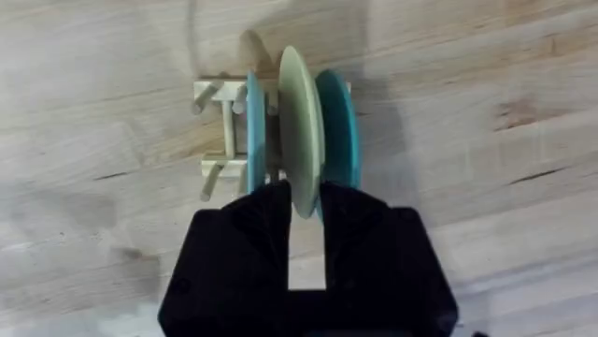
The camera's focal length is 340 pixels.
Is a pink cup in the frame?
nope
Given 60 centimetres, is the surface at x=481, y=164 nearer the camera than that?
yep
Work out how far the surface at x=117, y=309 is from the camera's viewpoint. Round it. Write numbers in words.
thirty-seven centimetres
